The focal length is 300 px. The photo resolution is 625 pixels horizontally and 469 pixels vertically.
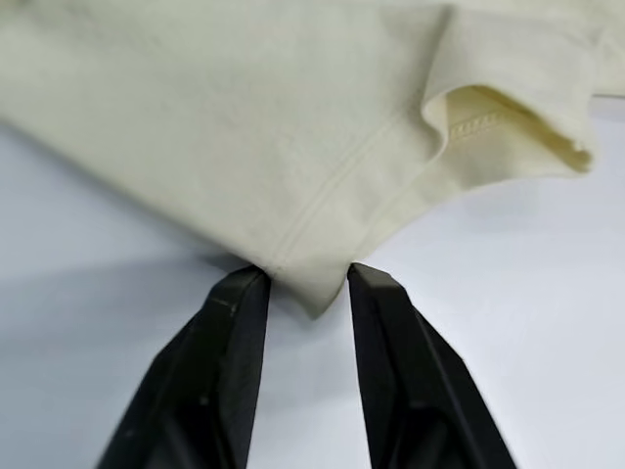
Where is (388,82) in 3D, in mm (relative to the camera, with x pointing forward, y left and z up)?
(98, -24, 48)

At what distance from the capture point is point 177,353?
6.0 centimetres

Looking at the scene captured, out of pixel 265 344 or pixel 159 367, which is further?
pixel 265 344

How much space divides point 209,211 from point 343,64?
62 mm

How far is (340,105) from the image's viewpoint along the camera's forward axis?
0.095 meters

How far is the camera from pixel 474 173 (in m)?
0.097

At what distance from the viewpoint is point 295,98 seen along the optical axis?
0.092 meters

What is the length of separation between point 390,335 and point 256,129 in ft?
0.220

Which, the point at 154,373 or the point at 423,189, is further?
the point at 423,189

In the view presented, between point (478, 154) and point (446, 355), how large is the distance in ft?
0.220

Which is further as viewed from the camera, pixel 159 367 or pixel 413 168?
pixel 413 168

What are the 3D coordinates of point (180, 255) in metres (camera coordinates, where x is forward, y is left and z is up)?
(0.090, 0.040, -0.006)

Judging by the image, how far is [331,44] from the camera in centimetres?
9.5

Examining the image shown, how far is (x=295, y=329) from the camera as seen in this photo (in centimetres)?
9.3

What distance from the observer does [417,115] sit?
0.315 ft

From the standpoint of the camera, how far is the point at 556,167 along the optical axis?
0.306ft

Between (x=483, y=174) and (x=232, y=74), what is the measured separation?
0.083 meters

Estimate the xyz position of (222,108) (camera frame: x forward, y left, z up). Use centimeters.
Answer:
(8.7, 2.6, 3.6)

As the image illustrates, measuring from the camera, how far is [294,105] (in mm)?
92

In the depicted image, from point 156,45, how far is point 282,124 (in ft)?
0.132
